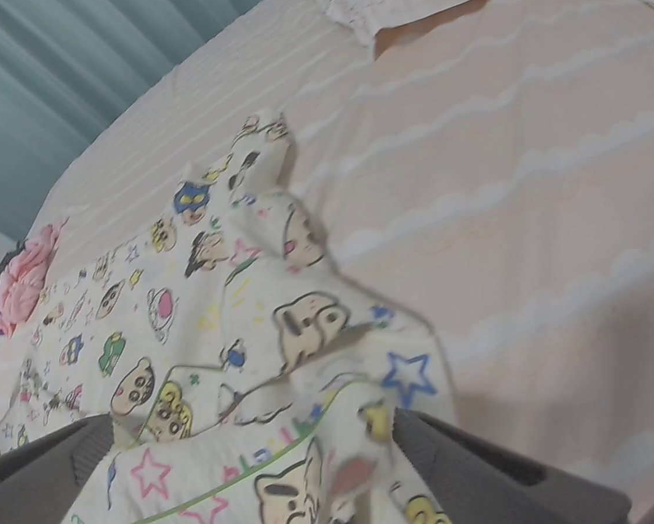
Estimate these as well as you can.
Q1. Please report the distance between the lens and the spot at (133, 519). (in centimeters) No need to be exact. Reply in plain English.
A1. The spot at (133, 519) sits 10 centimeters from the camera.

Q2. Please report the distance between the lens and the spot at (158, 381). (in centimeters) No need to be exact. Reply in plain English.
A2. The spot at (158, 381) sits 19 centimeters from the camera.

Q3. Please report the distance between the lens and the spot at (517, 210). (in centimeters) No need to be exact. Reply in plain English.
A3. The spot at (517, 210) sits 16 centimeters from the camera.

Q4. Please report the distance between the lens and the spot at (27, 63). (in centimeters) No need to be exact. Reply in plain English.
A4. The spot at (27, 63) sits 86 centimeters from the camera.

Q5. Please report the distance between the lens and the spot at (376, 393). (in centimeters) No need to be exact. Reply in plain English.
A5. The spot at (376, 393) sits 13 centimeters from the camera.

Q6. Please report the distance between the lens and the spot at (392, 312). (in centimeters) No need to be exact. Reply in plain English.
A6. The spot at (392, 312) sits 15 centimeters from the camera.

